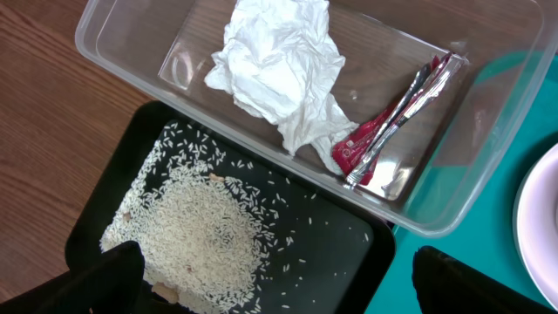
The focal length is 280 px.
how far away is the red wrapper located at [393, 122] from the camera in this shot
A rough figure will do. 238 mm
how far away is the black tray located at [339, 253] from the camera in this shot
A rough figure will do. 278 mm
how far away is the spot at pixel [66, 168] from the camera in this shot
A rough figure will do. 324 mm
